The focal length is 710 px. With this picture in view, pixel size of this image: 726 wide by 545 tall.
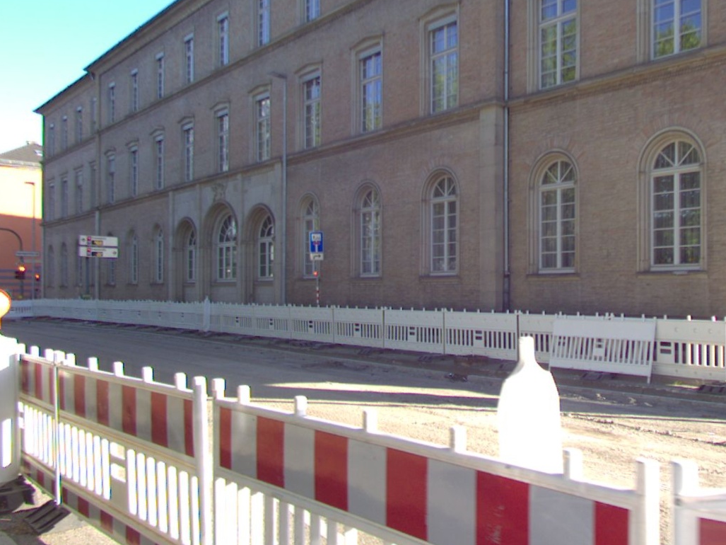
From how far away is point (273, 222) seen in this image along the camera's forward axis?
25656 mm

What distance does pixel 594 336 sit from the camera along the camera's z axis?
40.0 ft

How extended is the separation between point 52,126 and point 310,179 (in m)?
32.5

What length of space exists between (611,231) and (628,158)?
5.00ft

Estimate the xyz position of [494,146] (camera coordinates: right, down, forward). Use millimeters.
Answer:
(3231, -2984, 17021)

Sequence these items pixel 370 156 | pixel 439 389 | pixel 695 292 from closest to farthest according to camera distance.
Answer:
pixel 439 389 < pixel 695 292 < pixel 370 156

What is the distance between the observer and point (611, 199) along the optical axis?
14730 mm

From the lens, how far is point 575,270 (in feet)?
51.7

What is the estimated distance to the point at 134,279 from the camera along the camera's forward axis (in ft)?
123

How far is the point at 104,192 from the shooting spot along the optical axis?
40.4 m

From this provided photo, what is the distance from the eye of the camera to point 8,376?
5.46 meters

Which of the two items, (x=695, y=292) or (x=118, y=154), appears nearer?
(x=695, y=292)

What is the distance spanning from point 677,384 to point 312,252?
43.9 ft

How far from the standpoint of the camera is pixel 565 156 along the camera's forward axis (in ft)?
51.9

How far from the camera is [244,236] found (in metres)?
27.4

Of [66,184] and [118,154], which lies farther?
[66,184]

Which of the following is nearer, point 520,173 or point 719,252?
point 719,252

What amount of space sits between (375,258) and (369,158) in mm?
2924

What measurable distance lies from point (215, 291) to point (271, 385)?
18.2 m

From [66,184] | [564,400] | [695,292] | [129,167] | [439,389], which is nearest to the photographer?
[564,400]

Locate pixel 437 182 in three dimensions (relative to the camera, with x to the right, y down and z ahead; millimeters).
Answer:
(2032, -2373, 19121)

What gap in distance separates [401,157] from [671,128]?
8216 mm

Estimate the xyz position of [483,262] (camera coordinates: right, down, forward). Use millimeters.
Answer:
(3006, -241, 17235)
